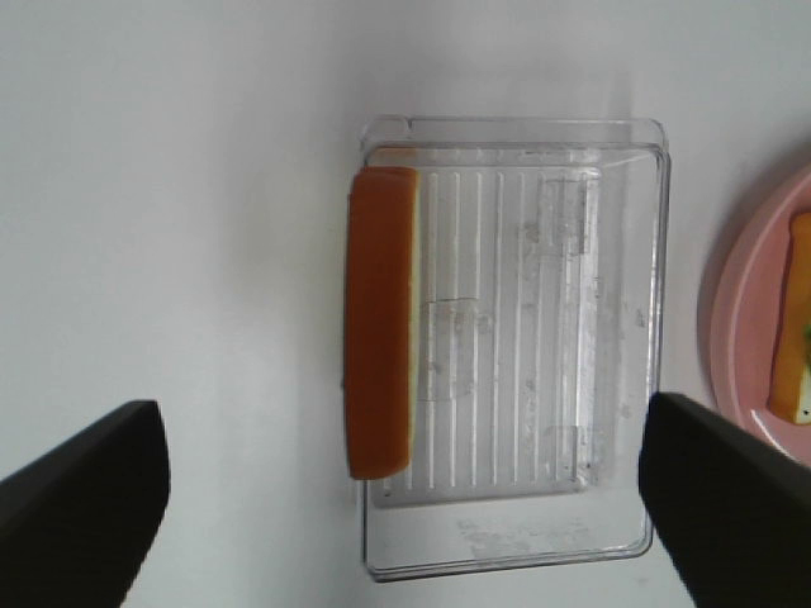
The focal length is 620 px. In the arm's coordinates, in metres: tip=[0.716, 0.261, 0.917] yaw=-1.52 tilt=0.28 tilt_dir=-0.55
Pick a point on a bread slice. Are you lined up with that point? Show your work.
Bread slice: pixel (382, 329)
Going straight down, the gripper lands at: (369, 365)
Offset right in the picture ≈ 0.004 m
Offset up in the picture ≈ 0.010 m
Picture right, in the arm's axes = (cos(yaw), sin(yaw)) = (cos(-1.52), sin(-1.52)) = (0.051, -0.999)
Picture up, in the arm's axes = (-sin(yaw), cos(yaw)) = (0.999, 0.051)
Move = offset right * picture right + offset up * picture up = 0.004 * (0.051, -0.999) + 0.010 * (0.999, 0.051) = (0.010, -0.003) m
New position = tip + move = (0.716, 0.261) + (0.010, -0.003) = (0.726, 0.258) m
Distance to move = sqrt(0.010^2 + (-0.003)^2) = 0.010 m
Lined up (within 0.02 m)? 0.010 < 0.02, so yes
